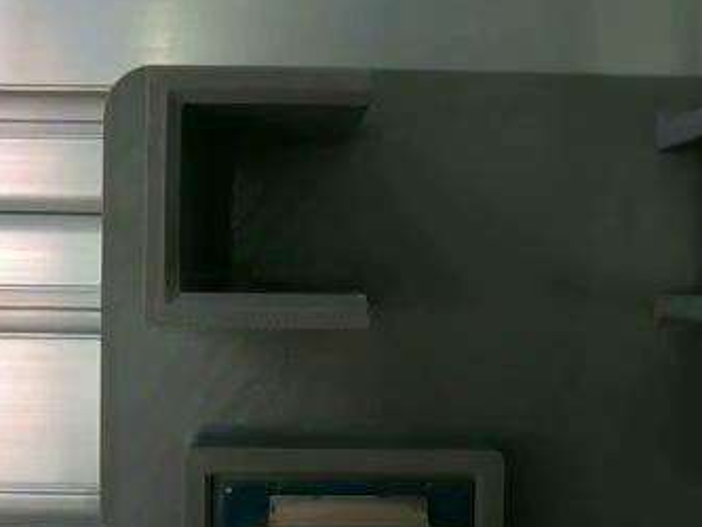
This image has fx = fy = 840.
the depth at the spot at pixel 688,129? Give it in cm.
Answer:
15.5 centimetres
Now find how far the spot at pixel 507,412 is from the spot at pixel 203,7. Give it in cm.
Answer:
9.9 centimetres
does the spot at pixel 473,405 exceed 8 centimetres in distance from the camera
Answer:
yes
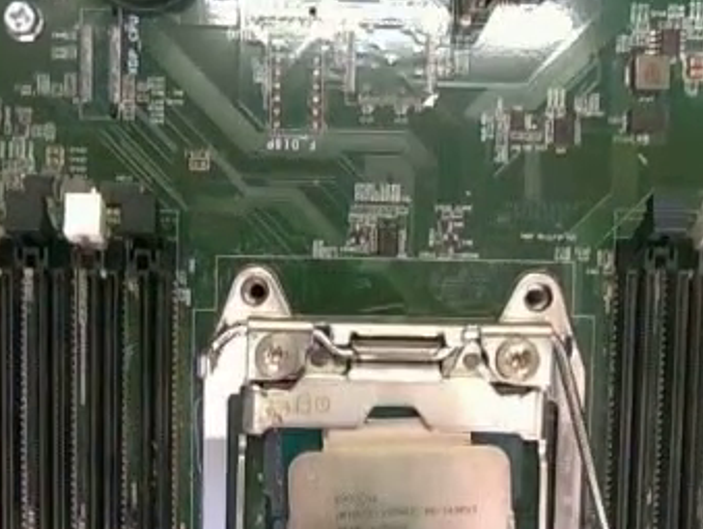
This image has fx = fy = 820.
the depth at the spot at pixel 432,254? Give it in cm.
Answer:
16.8 centimetres
Now find how far the spot at pixel 681,370 is from the spot at pixel 415,399. Give it in cm.
Answer:
5.4 centimetres
does the spot at pixel 415,399 exceed 9 centimetres in distance from the camera
Answer:
yes
